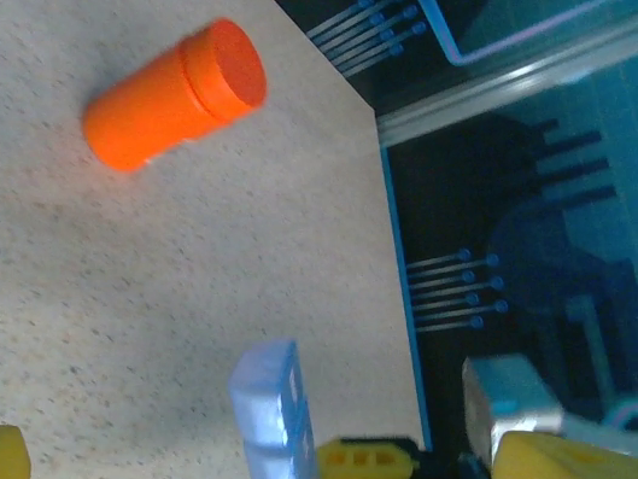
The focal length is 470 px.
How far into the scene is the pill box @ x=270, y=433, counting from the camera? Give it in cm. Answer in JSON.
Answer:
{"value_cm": 17.2}
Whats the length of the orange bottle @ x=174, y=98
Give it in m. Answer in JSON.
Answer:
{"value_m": 0.117}
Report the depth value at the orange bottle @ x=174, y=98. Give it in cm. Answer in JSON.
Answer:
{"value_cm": 25.2}
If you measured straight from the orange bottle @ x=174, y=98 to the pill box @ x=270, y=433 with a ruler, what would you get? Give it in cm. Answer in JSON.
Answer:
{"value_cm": 18.1}
